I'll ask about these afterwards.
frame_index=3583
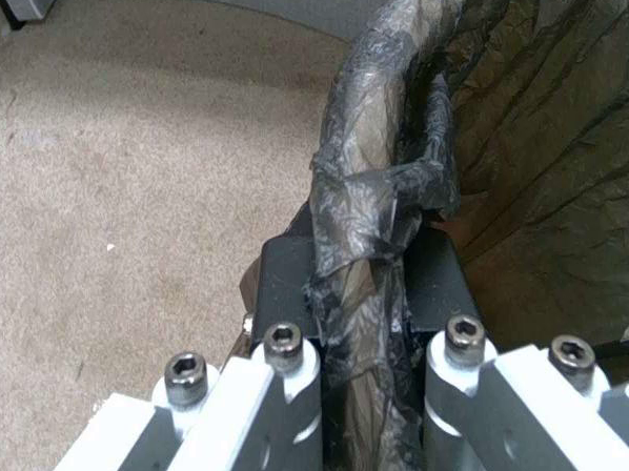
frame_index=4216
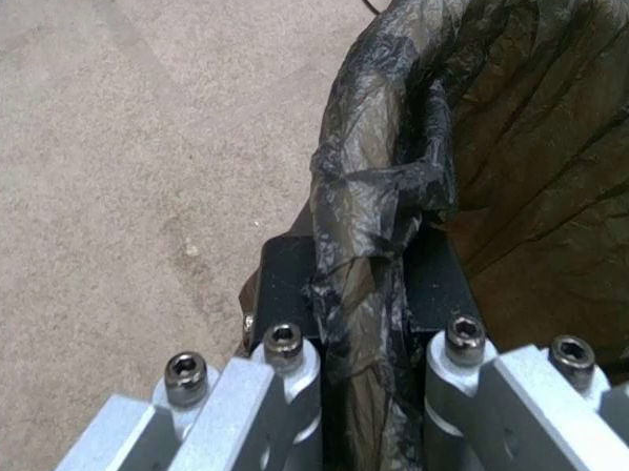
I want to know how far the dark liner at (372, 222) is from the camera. About 0.116 metres
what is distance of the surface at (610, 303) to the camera About 0.213 metres
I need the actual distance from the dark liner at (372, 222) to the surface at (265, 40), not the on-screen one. About 0.933 metres
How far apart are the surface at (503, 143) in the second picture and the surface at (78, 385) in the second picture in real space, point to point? About 0.566 metres
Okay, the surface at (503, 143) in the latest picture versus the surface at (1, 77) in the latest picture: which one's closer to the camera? The surface at (503, 143) in the latest picture
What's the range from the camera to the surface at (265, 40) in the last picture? About 0.996 metres
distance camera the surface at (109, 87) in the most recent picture About 0.937 metres
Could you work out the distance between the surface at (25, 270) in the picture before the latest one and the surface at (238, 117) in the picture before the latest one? About 0.304 metres
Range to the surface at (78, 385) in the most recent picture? About 0.611 metres
